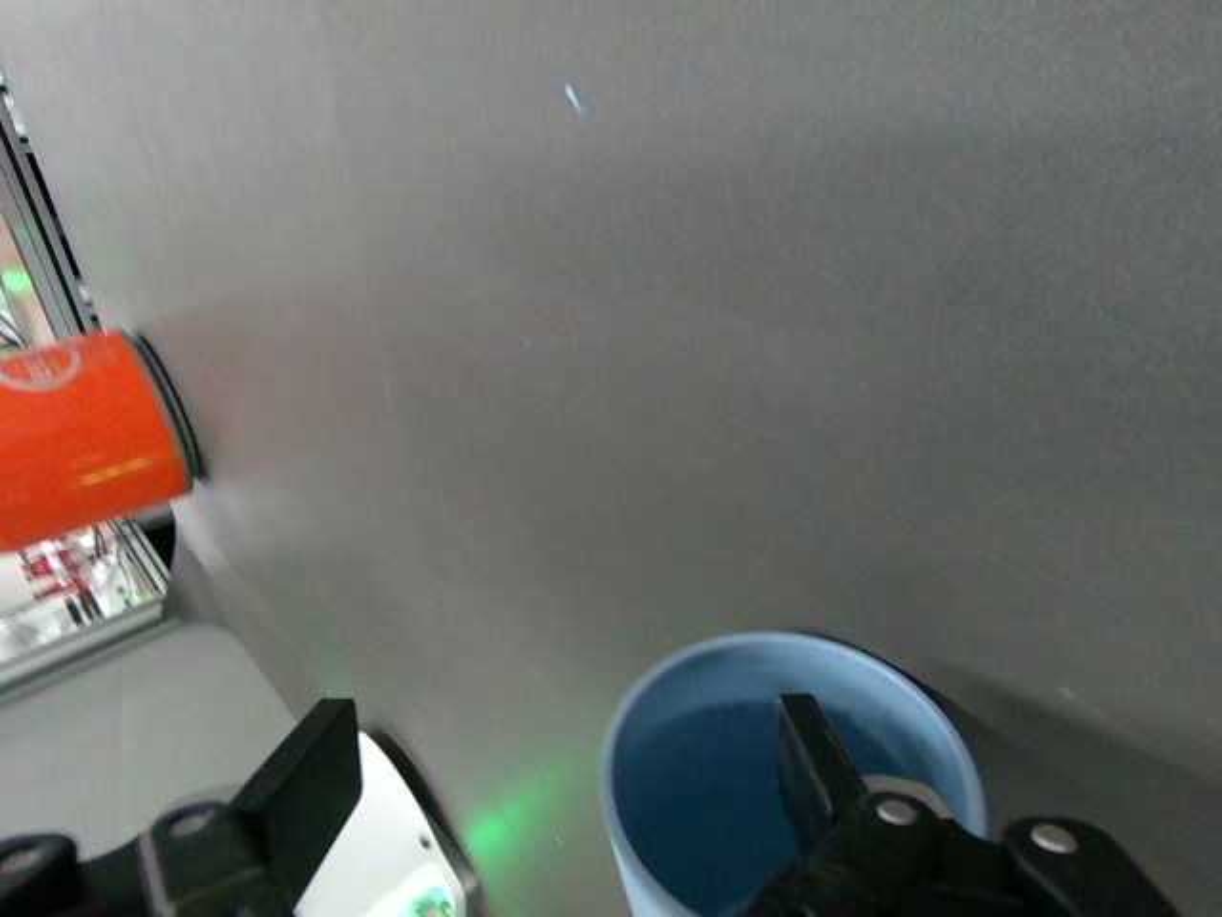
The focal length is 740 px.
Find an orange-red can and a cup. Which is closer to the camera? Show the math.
Orange-red can: pixel (96, 434), depth ≈ 67.2 cm
Cup: pixel (697, 826), depth ≈ 18.4 cm
Depths: 18.4 < 67.2
Answer: cup
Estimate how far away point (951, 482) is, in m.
0.150
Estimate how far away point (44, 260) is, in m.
1.329
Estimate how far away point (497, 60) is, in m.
0.204
